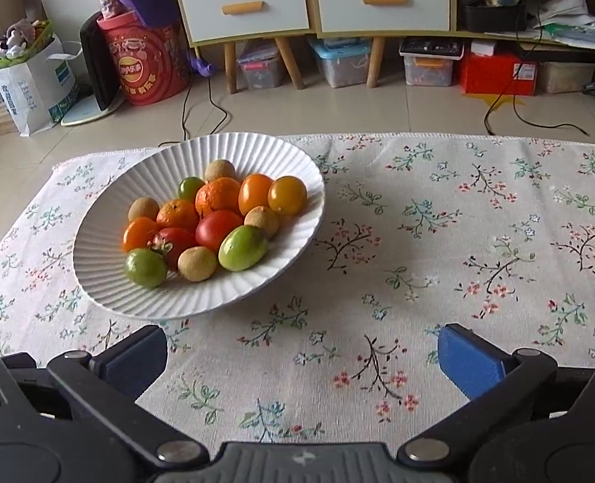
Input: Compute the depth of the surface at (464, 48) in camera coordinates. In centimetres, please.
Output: About 100.2 cm from the camera.
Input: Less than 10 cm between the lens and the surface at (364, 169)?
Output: Nope
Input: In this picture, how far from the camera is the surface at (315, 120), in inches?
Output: The surface at (315, 120) sits about 41.3 in away.
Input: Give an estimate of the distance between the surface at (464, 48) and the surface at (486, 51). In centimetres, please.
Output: Looks like 6.5 cm.
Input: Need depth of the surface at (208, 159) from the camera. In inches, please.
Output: About 14.3 in from the camera.
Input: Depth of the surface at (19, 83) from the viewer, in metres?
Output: Around 1.167 m.
